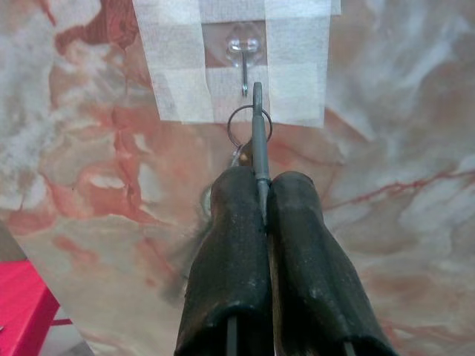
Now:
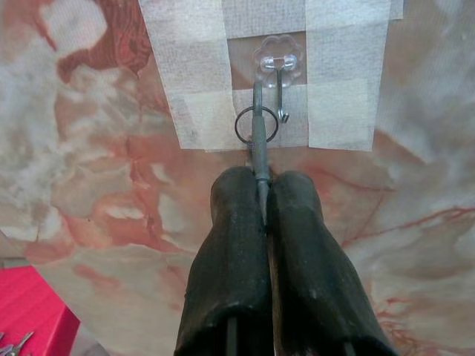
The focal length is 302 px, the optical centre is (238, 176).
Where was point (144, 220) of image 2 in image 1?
[124, 190]
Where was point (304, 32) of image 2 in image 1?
[264, 21]
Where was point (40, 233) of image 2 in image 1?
[24, 201]
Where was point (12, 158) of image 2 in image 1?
[6, 124]
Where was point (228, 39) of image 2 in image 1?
[203, 24]
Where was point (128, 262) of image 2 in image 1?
[107, 233]
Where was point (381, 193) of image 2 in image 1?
[334, 168]
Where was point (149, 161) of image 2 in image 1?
[132, 131]
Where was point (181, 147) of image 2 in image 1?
[160, 118]
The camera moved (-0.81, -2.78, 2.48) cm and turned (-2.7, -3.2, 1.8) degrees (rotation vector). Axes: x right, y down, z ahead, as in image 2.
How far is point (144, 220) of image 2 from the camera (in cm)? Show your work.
In image 1: (124, 190)
Lens distortion: small
With the camera's turn undone = (124, 190) rotated by (2.7, 3.2, -1.8) degrees = (143, 179)
Disparity in y = 179 − 220 = -41 px
Pixels from centre = 179 − 176 = 3 px
Depth = (focal length × move down − pixels from centre × move ahead) / disparity = (302 × (-2.78) − 3 × 2.48) / (-41) = (-839.56 − 7.44) / (-41) = -847 / (-41) = 20.7 cm
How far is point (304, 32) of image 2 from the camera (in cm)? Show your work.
In image 1: (264, 21)
Lens distortion: small
With the camera's turn undone = (264, 21) rotated by (2.7, 3.2, -1.8) degrees = (277, 1)
Disparity in y = 1 − 32 = -31 px
Pixels from centre = 1 − 176 = -175 px
Depth = (focal length × move down − pixels from centre × move ahead) / disparity = (302 × (-2.78) − (-175) × 2.48) / (-31) = (-839.56 − (-434)) / (-31) = -405.56 / (-31) = 13.1 cm
